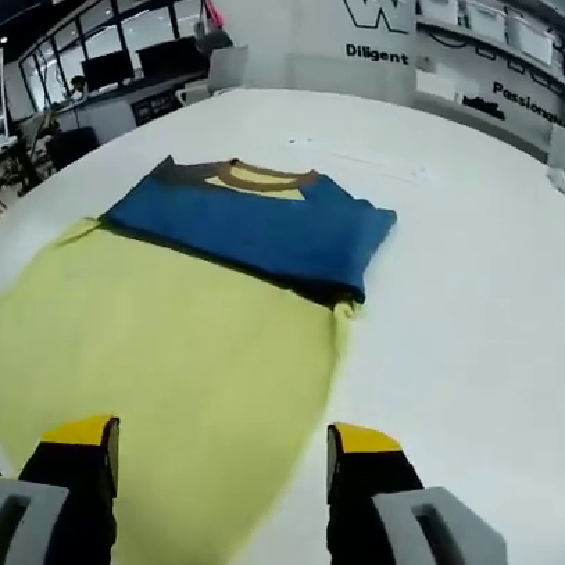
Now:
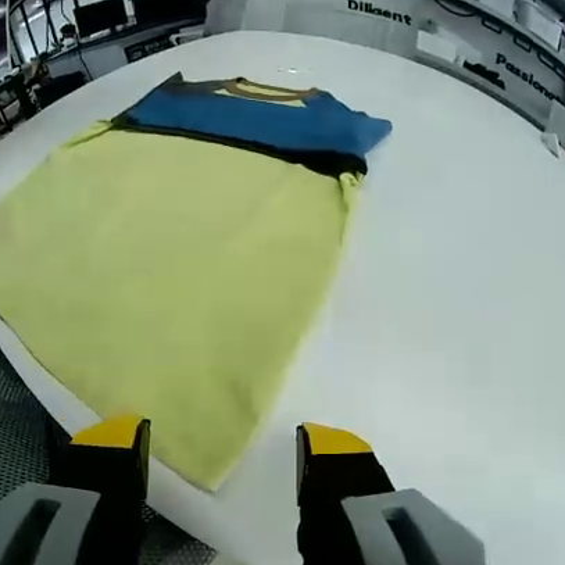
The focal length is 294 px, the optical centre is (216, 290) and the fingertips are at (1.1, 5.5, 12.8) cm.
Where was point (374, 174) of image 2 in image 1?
[373, 297]
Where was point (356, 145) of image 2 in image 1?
[353, 269]
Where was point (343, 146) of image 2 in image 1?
[339, 271]
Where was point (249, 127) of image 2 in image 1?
[239, 235]
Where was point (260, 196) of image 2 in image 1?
[247, 331]
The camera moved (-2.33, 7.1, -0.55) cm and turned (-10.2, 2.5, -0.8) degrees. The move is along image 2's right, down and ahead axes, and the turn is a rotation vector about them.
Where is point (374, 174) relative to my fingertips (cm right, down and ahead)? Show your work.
In image 1: (373, 297)
Lens distortion: too large to triangulate
Depth by eye ~ 22.1 cm
Right of the camera ~ 14.1 cm
Down from the camera ~ -10.5 cm
From the fingertips = (right, down, depth) - fingertips = (14.1, -10.5, 22.1) - (1.1, 5.5, 12.8) = (13.0, -16.0, 9.3) cm
Would the fingertips close on that exact spot? no
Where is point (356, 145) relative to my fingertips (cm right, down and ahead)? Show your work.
In image 1: (353, 269)
Lens distortion: too large to triangulate
Depth by eye ~ 21.0 cm
Right of the camera ~ 12.0 cm
Down from the camera ~ -12.6 cm
From the fingertips = (right, down, depth) - fingertips = (12.0, -12.6, 21.0) - (1.1, 5.5, 12.8) = (10.9, -18.1, 8.2) cm
Would the fingertips close on that exact spot? no
